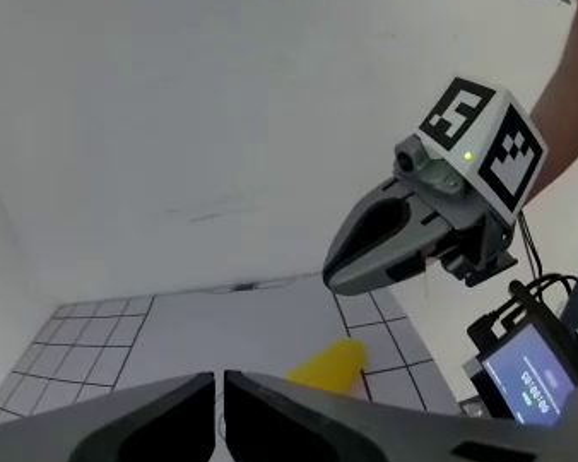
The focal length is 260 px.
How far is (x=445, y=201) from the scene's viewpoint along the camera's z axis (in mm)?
177

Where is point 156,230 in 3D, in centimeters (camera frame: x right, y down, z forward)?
(-19.8, -0.3, 35.4)

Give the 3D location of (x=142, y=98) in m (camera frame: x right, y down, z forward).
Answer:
(-0.181, -0.180, 0.282)

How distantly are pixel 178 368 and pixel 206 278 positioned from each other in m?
0.163

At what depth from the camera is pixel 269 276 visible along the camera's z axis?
41.8 cm

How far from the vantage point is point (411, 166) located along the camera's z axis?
20.2 centimetres

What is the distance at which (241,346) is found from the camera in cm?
29.9

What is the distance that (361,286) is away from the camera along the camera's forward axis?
19.3 cm

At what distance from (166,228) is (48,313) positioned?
312 millimetres

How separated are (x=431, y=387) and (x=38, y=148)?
0.597 m

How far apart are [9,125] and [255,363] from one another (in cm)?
50.7

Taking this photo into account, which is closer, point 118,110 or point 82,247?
point 118,110

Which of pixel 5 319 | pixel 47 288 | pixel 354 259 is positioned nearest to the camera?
pixel 354 259

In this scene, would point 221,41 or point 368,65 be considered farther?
point 368,65

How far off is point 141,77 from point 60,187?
211 mm

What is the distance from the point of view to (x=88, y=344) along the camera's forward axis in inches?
11.25

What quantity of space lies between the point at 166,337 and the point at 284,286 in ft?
0.636

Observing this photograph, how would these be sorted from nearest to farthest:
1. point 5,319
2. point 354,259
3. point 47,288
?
point 354,259
point 5,319
point 47,288

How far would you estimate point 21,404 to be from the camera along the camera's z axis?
176 mm

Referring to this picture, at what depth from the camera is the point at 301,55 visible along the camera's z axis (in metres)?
0.305

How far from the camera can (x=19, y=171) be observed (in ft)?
0.870

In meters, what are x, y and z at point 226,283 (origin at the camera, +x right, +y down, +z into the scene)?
(-0.101, 0.086, 0.410)

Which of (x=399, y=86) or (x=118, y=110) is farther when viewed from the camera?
(x=399, y=86)
